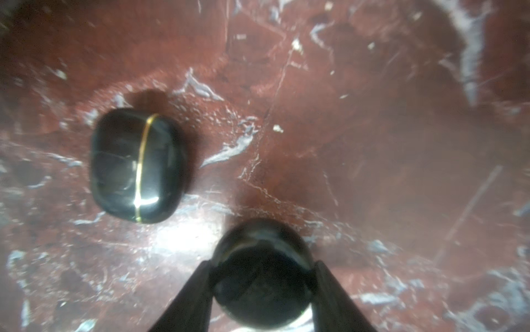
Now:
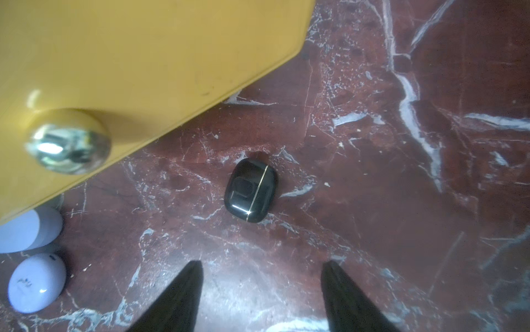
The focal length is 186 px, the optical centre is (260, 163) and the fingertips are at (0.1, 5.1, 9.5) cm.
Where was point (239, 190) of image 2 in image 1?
[108, 175]
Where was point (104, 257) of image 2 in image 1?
out of view
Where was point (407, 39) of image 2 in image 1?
out of view
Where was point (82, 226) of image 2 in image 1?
out of view
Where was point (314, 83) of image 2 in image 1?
out of view
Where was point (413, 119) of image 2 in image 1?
out of view
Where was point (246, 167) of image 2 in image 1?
[109, 132]
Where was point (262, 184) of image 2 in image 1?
[146, 156]
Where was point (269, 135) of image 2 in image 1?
[157, 52]
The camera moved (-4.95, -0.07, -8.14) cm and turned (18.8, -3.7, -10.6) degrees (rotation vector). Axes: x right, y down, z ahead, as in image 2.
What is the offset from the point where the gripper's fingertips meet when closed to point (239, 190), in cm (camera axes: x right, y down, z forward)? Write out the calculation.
Same point in image 1: (108, 175)
Lens distortion: small
Corrected for the turn = (108, 175) rotated by (-18.8, 3.7, 10.6) degrees = (115, 209)
Parallax in x = 115 - 239 = -124 px
Pixels from centre = 115 - 260 = -145 px
Depth = (focal length * move right - pixels from centre * move ahead) / parallax = (186 * (-4.95) - (-145) * (-8.14)) / (-124) = (-920.7 - 1180.3) / (-124) = -2101 / (-124) = 16.9 cm
Right of the camera ~ -1.9 cm
Down from the camera ~ 2.3 cm
From the fingertips = (right, down, depth) - fingertips = (-1.9, 2.3, 16.9) - (0.1, 5.1, 9.5) = (-2.0, -2.8, 7.4) cm
If I closed now, would that point be between the fingertips? no
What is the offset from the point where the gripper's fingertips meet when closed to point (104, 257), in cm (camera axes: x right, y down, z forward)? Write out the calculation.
Same point in image 1: out of view, so can't triangulate
Depth ~ 19.6 cm
Right of the camera ~ -16.4 cm
Down from the camera ~ 9.3 cm
From the fingertips = (right, down, depth) - fingertips = (-16.4, 9.3, 19.6) - (0.1, 5.1, 9.5) = (-16.5, 4.2, 10.1) cm
If I closed now, would that point be between the fingertips? no
